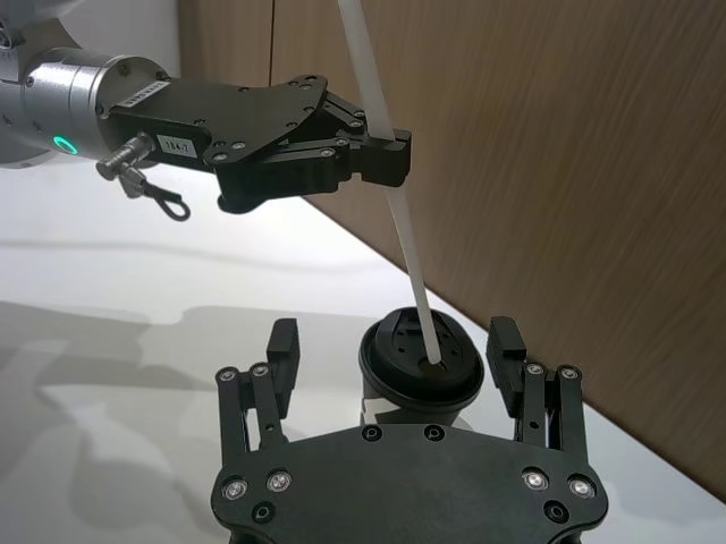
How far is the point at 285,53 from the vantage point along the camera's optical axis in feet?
2.172

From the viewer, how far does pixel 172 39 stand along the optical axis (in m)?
0.948

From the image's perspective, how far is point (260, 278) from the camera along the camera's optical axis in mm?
524

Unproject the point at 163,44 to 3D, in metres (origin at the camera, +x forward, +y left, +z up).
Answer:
(0.943, 0.430, 0.485)

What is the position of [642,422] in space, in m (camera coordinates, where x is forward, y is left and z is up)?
(0.395, -0.248, -0.135)

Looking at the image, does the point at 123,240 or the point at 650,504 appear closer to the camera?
the point at 650,504

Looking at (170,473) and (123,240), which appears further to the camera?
(123,240)

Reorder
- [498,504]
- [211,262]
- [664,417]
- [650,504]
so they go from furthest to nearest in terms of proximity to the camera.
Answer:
1. [211,262]
2. [664,417]
3. [650,504]
4. [498,504]

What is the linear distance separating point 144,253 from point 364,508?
1.648 ft

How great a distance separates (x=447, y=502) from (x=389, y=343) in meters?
0.198

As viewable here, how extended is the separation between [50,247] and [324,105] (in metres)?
0.458

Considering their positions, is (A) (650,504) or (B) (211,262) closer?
(A) (650,504)

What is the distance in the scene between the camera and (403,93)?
50.7cm

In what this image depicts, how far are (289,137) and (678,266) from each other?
0.319 meters

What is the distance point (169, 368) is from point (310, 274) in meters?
0.202

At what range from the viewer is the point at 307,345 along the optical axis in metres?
0.446

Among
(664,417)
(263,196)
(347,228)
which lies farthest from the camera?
(347,228)

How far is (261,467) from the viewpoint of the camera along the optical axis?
0.118 m

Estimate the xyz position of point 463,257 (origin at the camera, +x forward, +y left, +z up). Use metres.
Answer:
(0.503, -0.111, 0.015)

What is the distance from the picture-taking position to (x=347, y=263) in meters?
0.577

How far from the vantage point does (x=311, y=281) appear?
53.4 centimetres

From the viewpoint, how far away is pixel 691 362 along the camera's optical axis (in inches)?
13.89

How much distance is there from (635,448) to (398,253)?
327 mm
